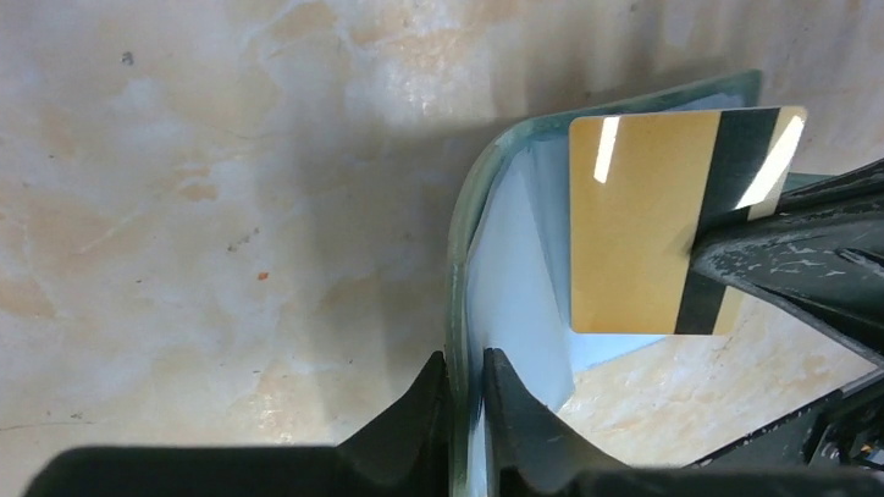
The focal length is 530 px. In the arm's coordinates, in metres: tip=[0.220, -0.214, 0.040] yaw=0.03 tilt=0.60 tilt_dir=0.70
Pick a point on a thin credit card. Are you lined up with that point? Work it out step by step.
Thin credit card: at (678, 171)
Going straight down, the gripper lands at: (428, 316)
Offset right in the image ≈ 0.056 m
Offset up in the image ≈ 0.050 m
Image right, in the arm's axes = (cos(yaw), sin(yaw)) = (cos(0.03), sin(0.03)) = (1.000, 0.030)
Image up, in the arm's axes = (-sin(yaw), cos(yaw)) = (-0.030, 1.000)
Move = offset right × image right + offset up × image up = 0.056 × (1.000, 0.030) + 0.050 × (-0.030, 1.000) = (0.054, 0.052) m
Target = tip + move = (0.220, -0.214) + (0.054, 0.052) = (0.274, -0.162) m
Length of the move = √(0.054² + 0.052²) = 0.075 m
Lined up (within 0.02 m)? 0.075 ≥ 0.02, so no
